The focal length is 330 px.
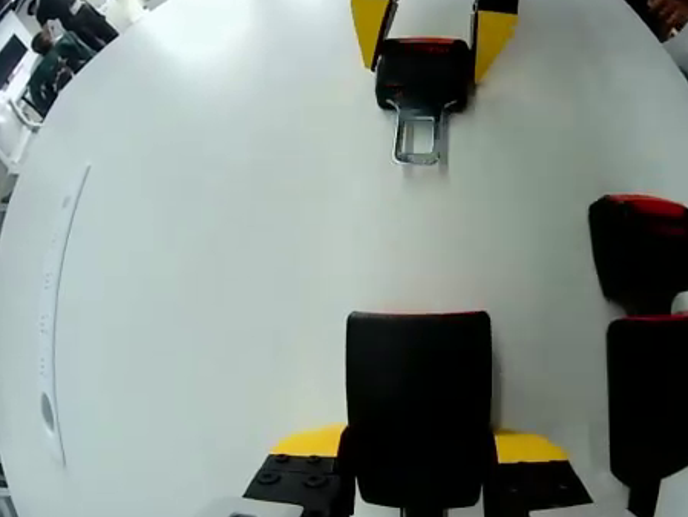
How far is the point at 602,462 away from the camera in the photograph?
0.293ft

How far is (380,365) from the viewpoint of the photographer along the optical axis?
0.333 ft

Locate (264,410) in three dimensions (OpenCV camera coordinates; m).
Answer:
(-0.041, 0.070, 0.139)

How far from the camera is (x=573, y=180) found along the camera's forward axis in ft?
0.420

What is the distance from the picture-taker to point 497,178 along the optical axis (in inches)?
5.48

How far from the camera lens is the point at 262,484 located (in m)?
0.067

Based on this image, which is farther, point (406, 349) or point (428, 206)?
point (428, 206)

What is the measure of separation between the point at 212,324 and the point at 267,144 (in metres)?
0.104

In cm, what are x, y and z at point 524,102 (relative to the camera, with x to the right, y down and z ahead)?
(9.6, -9.0, 14.7)

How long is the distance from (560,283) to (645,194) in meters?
0.079

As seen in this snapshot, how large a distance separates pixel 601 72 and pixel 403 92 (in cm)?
14.3

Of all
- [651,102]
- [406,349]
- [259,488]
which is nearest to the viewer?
[259,488]

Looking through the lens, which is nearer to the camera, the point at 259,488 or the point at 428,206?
the point at 259,488

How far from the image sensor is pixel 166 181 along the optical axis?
0.660ft

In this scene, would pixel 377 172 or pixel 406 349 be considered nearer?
pixel 406 349

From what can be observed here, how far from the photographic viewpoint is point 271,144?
18.1 centimetres

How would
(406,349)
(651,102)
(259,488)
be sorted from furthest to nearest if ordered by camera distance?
(651,102), (406,349), (259,488)

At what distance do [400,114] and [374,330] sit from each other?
10.8 centimetres

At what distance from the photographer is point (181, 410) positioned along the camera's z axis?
0.500 ft

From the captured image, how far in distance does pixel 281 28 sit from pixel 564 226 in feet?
0.855

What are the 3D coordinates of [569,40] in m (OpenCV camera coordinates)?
(0.149, -0.163, 0.153)

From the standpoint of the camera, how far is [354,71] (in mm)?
183

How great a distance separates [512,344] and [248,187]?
155 mm
